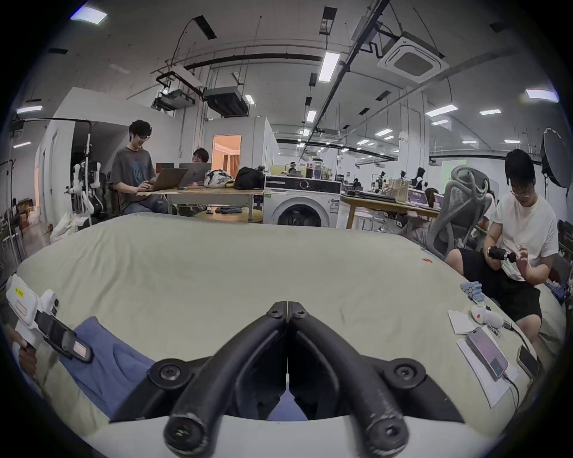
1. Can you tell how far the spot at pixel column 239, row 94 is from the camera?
About 13.1 ft
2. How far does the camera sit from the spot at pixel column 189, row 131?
About 15.1 ft
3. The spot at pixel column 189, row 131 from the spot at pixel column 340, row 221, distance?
About 19.7 ft
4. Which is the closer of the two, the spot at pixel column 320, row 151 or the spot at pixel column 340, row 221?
The spot at pixel column 340, row 221
